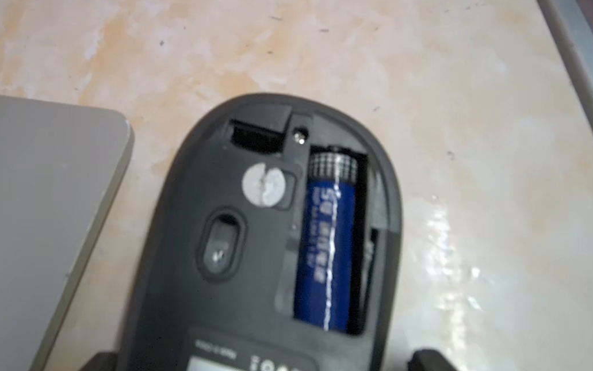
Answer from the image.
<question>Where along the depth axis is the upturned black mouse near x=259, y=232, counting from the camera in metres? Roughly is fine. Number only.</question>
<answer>0.09</answer>
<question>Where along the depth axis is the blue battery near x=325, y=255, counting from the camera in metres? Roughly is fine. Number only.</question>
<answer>0.09</answer>
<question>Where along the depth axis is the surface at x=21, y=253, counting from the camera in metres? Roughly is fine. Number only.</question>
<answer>0.11</answer>
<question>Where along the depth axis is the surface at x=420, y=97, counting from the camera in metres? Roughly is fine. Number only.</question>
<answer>0.14</answer>
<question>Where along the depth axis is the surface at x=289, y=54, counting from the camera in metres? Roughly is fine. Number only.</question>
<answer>0.15</answer>
